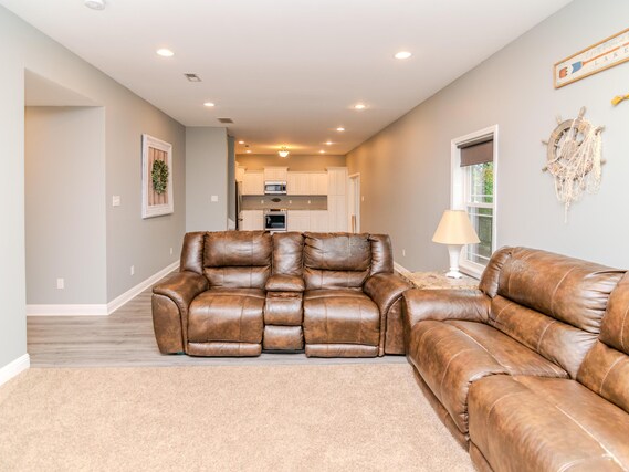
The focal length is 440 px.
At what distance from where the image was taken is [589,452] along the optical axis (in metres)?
1.33

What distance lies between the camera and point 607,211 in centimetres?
252

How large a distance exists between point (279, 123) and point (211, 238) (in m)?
4.11

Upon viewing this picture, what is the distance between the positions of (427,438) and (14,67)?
11.8 ft

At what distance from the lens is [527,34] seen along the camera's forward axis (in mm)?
3327

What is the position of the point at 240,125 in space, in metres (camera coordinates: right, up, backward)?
(-1.30, 1.95, -7.80)

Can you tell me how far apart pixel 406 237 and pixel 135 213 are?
149 inches

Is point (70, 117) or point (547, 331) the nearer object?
point (547, 331)

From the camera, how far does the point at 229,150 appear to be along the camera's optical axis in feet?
29.0

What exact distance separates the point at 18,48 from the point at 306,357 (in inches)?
122

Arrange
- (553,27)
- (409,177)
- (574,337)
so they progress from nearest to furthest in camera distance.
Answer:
(574,337), (553,27), (409,177)

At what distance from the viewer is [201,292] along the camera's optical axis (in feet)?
12.1

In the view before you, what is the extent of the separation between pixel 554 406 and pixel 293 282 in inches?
92.1

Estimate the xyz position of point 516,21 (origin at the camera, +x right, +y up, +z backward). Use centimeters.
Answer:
(147, 156, -316)

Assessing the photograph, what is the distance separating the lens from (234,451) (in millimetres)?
2151

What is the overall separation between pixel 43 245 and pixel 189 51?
258 centimetres

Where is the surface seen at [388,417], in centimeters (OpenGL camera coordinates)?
(42, -102, -248)

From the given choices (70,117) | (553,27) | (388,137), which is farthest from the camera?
(388,137)

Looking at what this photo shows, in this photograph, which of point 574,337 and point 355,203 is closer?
point 574,337

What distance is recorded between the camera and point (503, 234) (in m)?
3.72

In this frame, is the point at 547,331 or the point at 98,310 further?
the point at 98,310

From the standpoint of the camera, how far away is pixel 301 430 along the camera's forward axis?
234cm

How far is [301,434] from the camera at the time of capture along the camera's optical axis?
90.5 inches
